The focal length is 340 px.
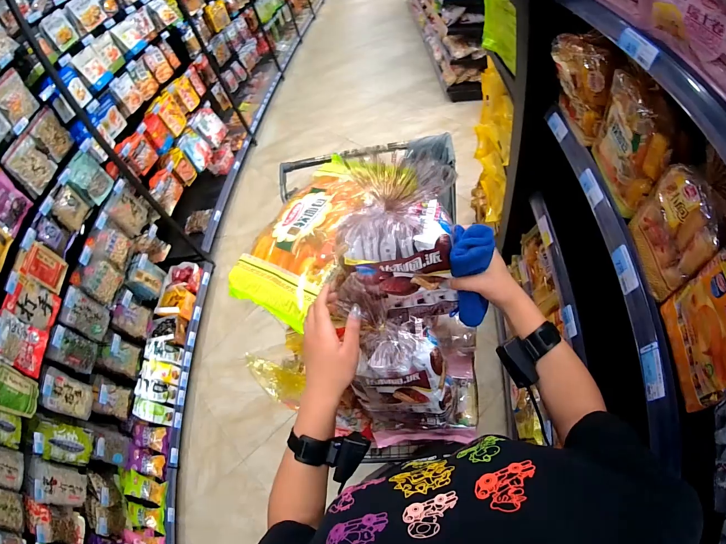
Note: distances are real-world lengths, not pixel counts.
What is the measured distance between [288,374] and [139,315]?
56.38 inches

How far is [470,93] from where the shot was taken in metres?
2.31

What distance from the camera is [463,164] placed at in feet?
7.07

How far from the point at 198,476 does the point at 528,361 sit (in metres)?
1.74

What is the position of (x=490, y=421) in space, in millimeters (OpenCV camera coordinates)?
(510, 600, 1209)

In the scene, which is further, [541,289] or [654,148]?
[541,289]

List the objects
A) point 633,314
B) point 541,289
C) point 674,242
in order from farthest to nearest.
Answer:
point 541,289
point 633,314
point 674,242

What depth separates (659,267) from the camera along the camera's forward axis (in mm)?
345

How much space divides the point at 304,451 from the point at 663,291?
1.744ft

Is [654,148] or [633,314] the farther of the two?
[633,314]

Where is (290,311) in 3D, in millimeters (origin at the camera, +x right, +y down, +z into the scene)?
(-112, 62, 516)

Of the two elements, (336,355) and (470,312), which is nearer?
(336,355)

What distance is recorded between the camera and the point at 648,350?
1.154ft

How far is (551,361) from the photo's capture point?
384 mm

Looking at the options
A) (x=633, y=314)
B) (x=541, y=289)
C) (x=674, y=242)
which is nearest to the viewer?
(x=674, y=242)

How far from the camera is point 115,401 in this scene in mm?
1247

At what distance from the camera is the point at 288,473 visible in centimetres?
36.4

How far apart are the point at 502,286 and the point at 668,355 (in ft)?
0.92

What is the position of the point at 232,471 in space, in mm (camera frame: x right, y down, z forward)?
(-635, 976, 1370)

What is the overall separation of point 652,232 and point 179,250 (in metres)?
2.07

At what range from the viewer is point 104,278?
123.4 centimetres

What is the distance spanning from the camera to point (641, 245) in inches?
15.32

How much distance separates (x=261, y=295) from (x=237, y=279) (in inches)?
2.92
